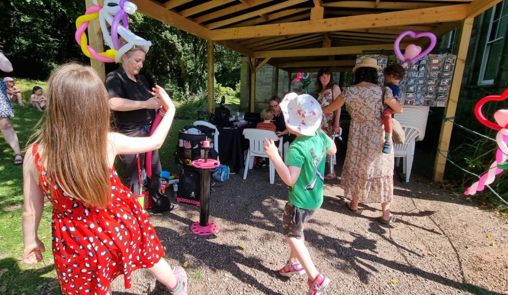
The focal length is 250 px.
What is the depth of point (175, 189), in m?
3.55
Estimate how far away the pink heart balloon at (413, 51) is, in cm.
370.9
